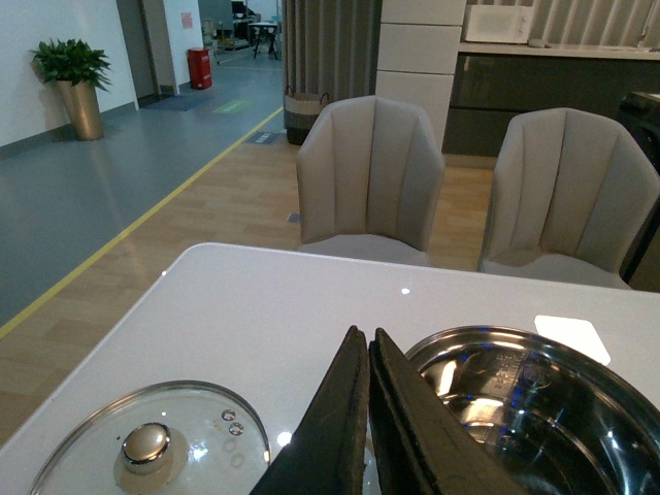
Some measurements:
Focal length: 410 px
[request] Tell me the distance between the camera and the spot at pixel column 322, row 160.
Options: 1.0 meters | 1.4 meters
[reply] 1.4 meters
[request] the depth at the spot at pixel column 309, row 158?
Options: 1.3 meters | 0.6 meters
[reply] 1.3 meters
[request] Depth estimate for the spot at pixel column 92, row 428, please.
Options: 0.2 meters | 0.5 meters | 0.1 meters | 0.3 meters
[reply] 0.5 meters
[request] What's the depth to the spot at pixel column 618, row 223?
Options: 0.6 meters | 2.7 meters | 1.2 meters
[reply] 1.2 meters
[request] Find the real distance, not the image one, between the spot at pixel column 322, row 160 and the spot at pixel column 92, row 428.
Options: 1.1 meters | 0.6 meters
[reply] 1.1 meters
[request] What's the depth of the spot at pixel column 74, row 389 in this frame?
Options: 0.8 meters | 0.5 meters | 0.4 meters
[reply] 0.5 meters
[request] Find out if the spot at pixel column 549, row 204 is farther than 0.6 meters from the camera
Options: Yes | No
[reply] Yes
